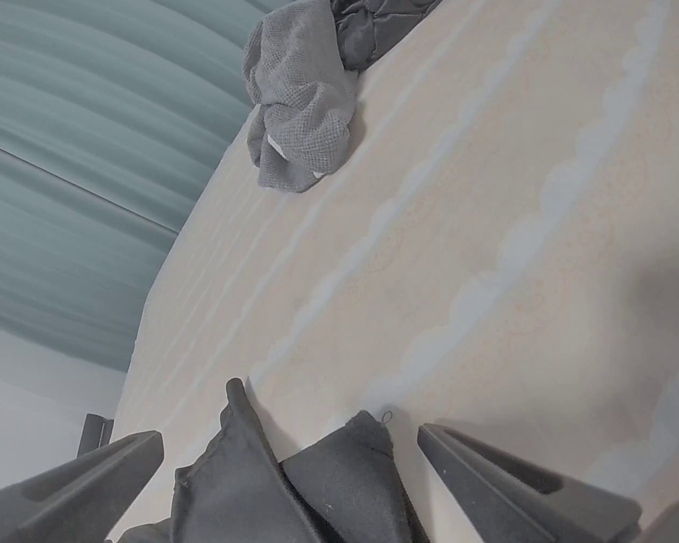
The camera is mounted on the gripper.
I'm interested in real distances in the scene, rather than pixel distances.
Question: What's the spatial distance between the spot at pixel <493, 361> and the spot at pixel <315, 38>? Round it.
Answer: ~32 centimetres

Question: distance from camera to the spot at pixel <46, 370>? Round it.
Answer: ~139 centimetres

Question: Which is farther out, the spot at pixel <375, 132> or the spot at pixel <93, 255>?
Answer: The spot at pixel <93, 255>

Question: Guess how far the spot at pixel <387, 434> is from the lens. Round it.
Answer: ~11 centimetres

Question: Which is nearest the camera out of the spot at pixel <52, 235> and the spot at pixel <315, 38>?
Answer: The spot at pixel <315, 38>

Question: Next, the distance between the spot at pixel <375, 132> and the spot at pixel <52, 235>. Round it.
Answer: ~184 centimetres

Question: Quick one: depth of the spot at pixel <493, 361>? Round it.
Answer: ~9 centimetres

